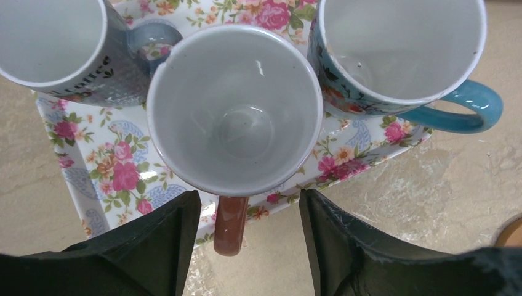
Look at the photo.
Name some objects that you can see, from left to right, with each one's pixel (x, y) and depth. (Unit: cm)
1. floral tray: [112, 171]; 22.3 cm
2. teal floral mug: [412, 60]; 16.8 cm

